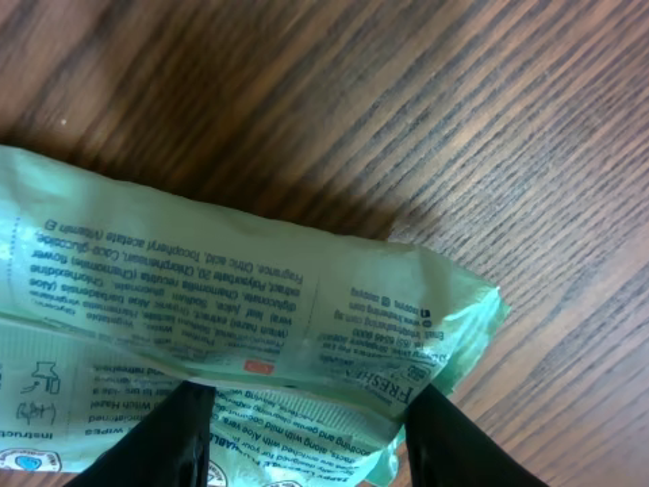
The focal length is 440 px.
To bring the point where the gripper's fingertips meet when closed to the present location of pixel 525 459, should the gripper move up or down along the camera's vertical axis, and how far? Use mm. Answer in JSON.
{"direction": "down", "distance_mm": 41}

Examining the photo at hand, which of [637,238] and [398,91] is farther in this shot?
[637,238]

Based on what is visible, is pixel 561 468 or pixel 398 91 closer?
pixel 398 91

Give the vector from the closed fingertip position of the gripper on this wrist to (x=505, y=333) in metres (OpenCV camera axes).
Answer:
(0.052, -0.009, 0.028)

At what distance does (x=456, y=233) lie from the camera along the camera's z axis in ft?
0.343

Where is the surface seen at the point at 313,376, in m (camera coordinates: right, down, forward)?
(-0.002, 0.026, 0.085)

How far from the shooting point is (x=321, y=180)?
94 mm

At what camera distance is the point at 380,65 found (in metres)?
0.084

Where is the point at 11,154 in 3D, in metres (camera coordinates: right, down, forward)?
(-0.054, -0.015, 0.075)

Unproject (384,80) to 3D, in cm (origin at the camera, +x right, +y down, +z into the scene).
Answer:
(1.2, -3.2, 8.6)

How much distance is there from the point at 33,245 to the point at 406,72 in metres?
0.075

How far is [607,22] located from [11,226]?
0.385ft

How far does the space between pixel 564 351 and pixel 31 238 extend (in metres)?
0.137

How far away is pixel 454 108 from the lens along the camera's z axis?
0.090m

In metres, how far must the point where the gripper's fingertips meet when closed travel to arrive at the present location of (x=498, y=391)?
0.068

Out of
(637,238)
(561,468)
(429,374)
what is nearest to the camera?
(429,374)

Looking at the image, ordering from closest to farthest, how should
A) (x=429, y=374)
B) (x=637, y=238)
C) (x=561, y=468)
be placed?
1. (x=429, y=374)
2. (x=637, y=238)
3. (x=561, y=468)

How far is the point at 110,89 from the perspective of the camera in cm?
7.9

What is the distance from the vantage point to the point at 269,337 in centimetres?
8.1

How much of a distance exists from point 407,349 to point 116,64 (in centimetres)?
7.4

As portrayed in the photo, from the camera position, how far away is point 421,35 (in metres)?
0.083

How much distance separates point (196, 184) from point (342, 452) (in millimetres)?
63

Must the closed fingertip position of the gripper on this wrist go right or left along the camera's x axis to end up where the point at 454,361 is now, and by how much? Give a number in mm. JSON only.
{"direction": "right", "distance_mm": 27}

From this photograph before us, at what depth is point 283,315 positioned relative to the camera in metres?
0.079

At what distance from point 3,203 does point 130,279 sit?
0.024 m

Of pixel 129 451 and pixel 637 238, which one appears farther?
pixel 637 238

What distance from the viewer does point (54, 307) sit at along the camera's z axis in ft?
0.256
